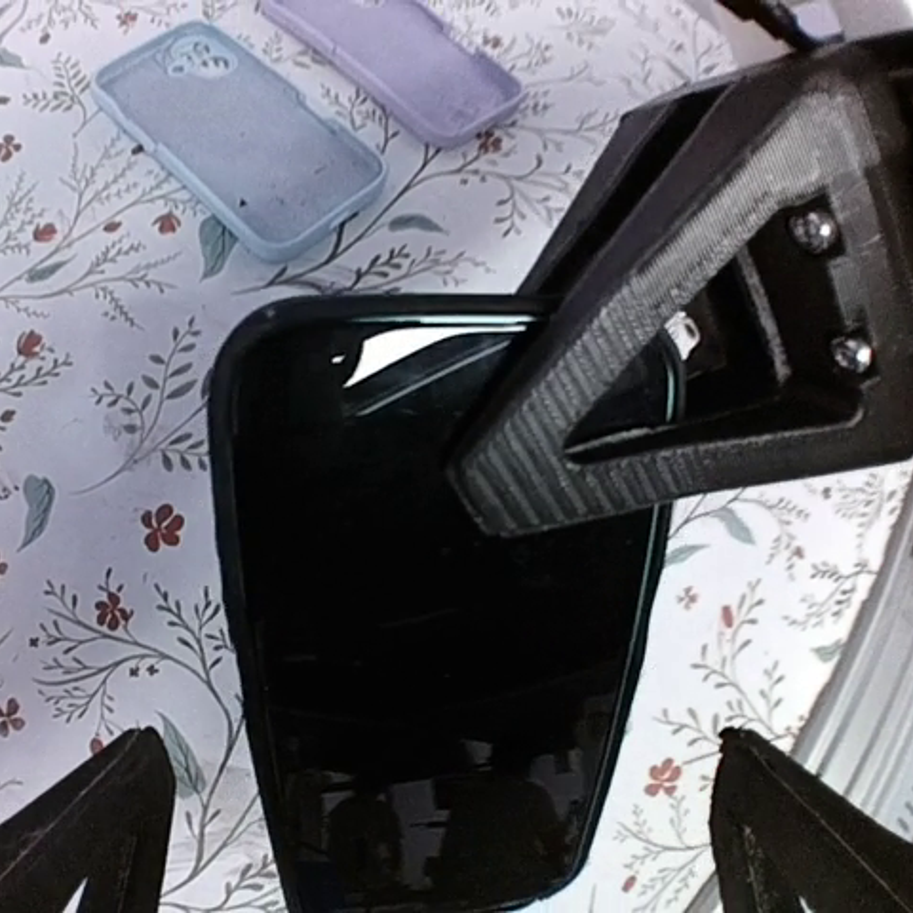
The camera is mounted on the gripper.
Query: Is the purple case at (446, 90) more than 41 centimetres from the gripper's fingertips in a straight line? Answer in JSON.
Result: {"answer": false}
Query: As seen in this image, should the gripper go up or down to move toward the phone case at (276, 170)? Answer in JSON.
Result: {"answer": "up"}
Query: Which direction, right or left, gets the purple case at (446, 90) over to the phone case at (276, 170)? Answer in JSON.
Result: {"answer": "left"}
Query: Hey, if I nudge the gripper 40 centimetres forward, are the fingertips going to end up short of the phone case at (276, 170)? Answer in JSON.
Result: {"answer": false}
